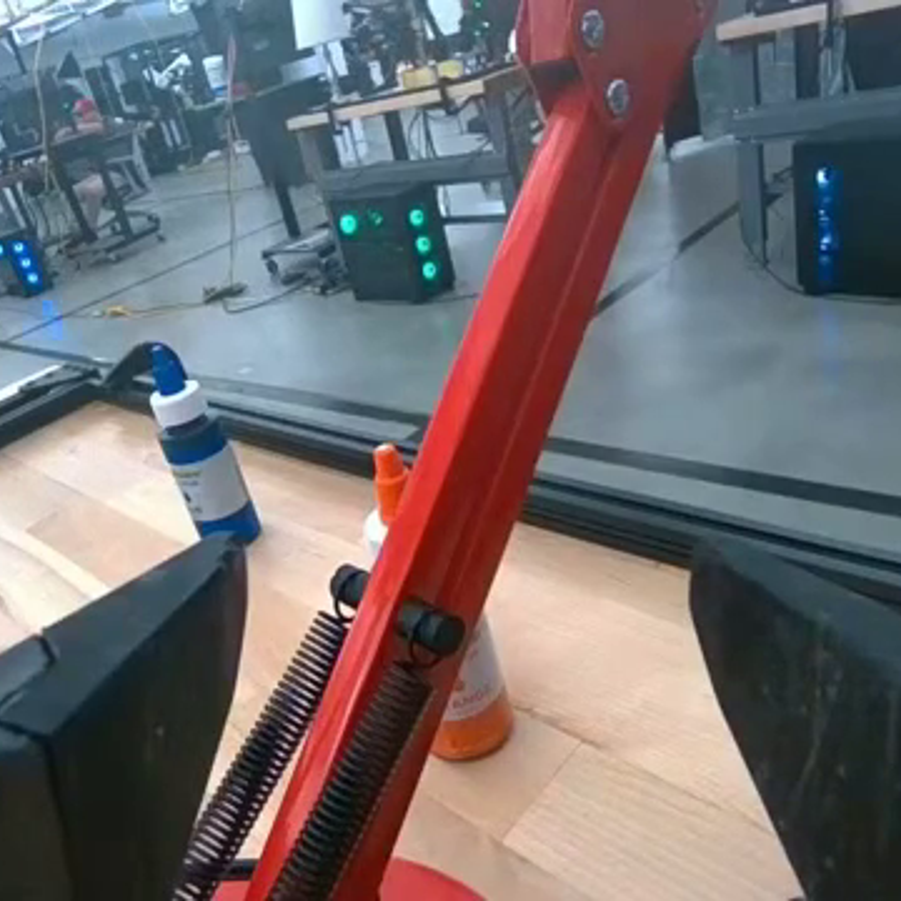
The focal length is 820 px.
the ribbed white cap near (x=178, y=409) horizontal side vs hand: Left.
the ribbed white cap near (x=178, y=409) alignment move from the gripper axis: Left by 5 inches and down by 3 inches.
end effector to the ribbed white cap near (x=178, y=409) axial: 12 inches.
